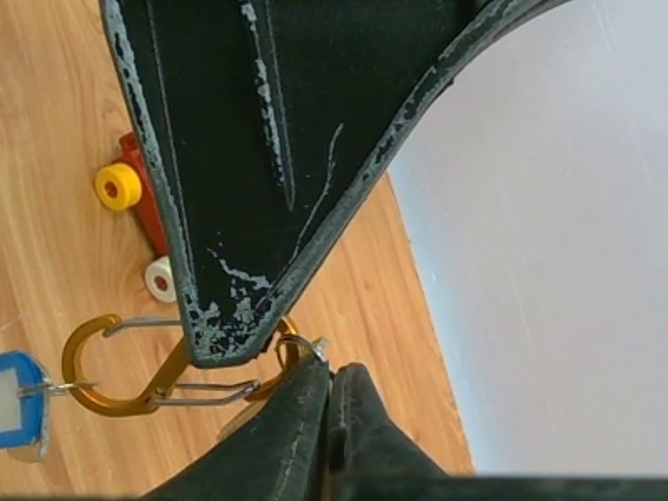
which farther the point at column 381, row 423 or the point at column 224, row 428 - the point at column 224, row 428
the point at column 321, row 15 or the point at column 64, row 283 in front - the point at column 321, row 15
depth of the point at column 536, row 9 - 13 cm
